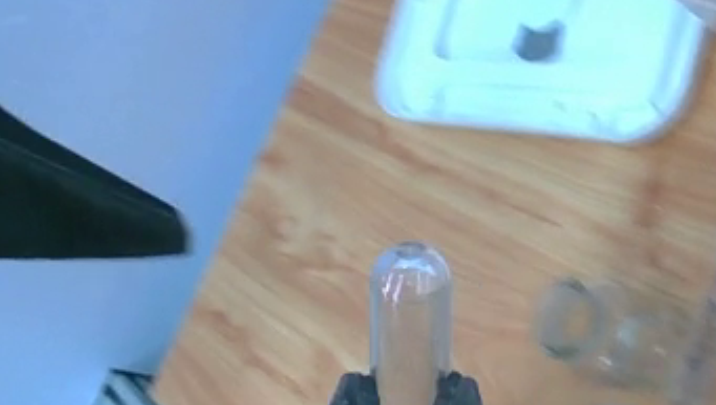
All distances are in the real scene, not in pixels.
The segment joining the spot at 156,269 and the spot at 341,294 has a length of 0.21 m.
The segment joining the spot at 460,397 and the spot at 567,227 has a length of 0.35 m.
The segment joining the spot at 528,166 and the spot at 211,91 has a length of 0.29 m.
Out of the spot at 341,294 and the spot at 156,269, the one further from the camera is the spot at 156,269.
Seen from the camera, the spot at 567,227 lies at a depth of 0.47 m.
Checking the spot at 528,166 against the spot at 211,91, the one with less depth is the spot at 528,166.
